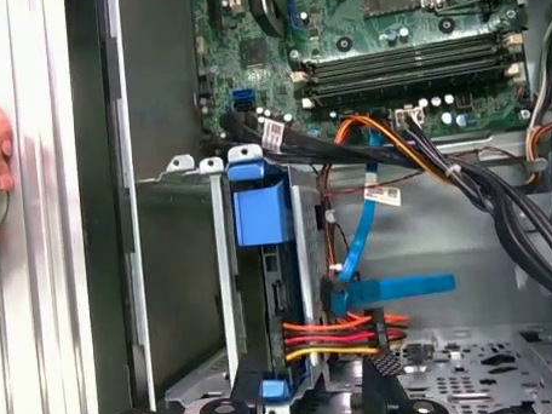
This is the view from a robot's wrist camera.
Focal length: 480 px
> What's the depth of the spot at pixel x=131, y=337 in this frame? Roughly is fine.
9 inches
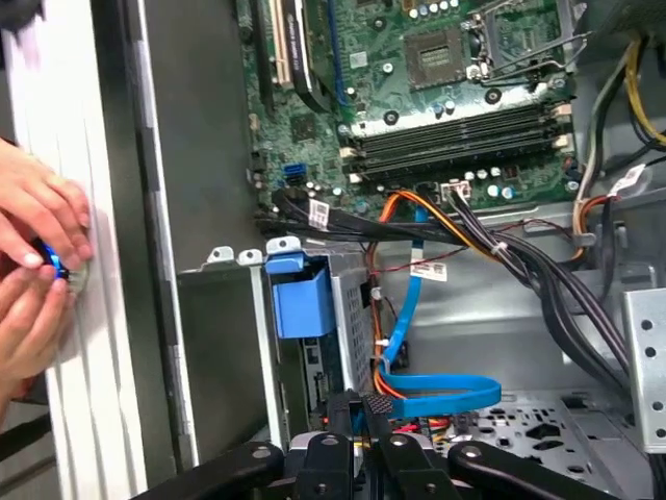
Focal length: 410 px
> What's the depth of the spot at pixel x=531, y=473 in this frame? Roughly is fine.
4 inches
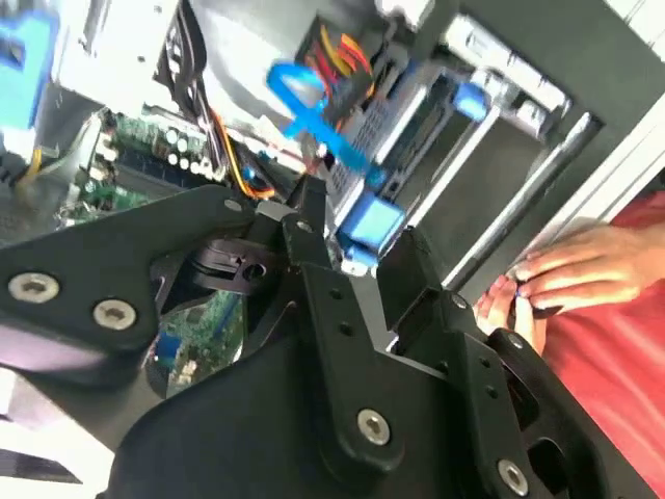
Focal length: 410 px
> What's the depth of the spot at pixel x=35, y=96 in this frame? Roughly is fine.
6 inches
